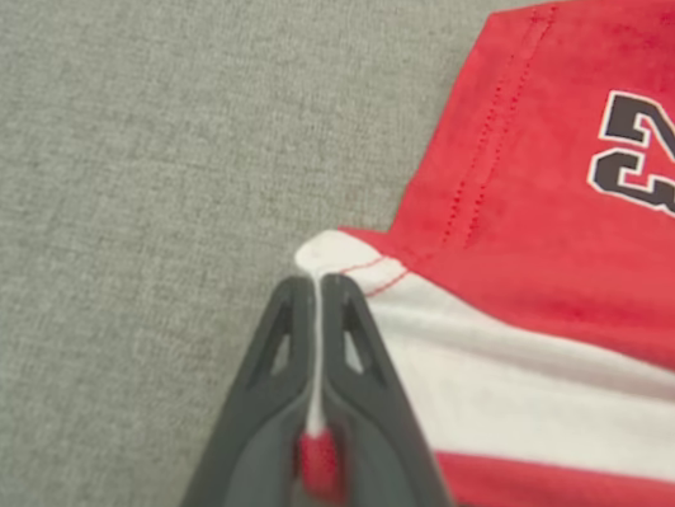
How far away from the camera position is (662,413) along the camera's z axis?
11.9 centimetres

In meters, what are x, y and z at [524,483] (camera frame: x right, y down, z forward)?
(0.032, 0.040, 0.108)

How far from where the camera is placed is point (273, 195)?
0.142 m

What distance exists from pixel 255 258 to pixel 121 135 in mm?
47

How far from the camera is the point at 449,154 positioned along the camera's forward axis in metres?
0.158

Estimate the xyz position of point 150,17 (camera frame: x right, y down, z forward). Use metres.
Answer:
(-0.053, -0.068, 0.174)

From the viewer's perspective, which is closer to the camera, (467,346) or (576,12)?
(467,346)

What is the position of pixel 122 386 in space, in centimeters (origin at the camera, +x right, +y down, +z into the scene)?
(-3.9, 2.4, 11.0)

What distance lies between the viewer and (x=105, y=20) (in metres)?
0.170

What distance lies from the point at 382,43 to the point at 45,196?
0.108 meters

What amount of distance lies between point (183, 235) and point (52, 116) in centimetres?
4.8

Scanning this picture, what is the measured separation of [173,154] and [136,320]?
0.147 ft

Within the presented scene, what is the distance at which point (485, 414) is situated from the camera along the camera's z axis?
114mm

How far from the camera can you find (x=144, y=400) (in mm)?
110

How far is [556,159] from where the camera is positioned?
16.0cm

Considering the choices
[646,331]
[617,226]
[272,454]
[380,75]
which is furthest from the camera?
[380,75]

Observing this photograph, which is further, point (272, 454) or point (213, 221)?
point (213, 221)

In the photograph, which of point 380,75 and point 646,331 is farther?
point 380,75

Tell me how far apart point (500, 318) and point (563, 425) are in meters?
0.022

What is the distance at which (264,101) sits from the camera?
0.526 feet

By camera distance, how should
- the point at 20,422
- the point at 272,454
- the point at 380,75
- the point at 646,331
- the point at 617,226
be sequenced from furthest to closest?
the point at 380,75 → the point at 617,226 → the point at 646,331 → the point at 20,422 → the point at 272,454

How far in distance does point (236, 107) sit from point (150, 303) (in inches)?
2.40

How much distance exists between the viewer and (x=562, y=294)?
0.125 m
